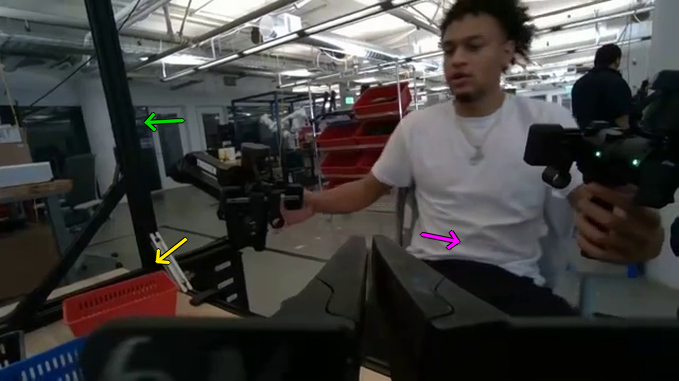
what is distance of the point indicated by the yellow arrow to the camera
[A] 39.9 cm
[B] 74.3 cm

B

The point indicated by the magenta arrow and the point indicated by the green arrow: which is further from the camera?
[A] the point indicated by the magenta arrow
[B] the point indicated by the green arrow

B

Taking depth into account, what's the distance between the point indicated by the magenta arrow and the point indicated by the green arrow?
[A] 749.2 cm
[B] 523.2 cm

B

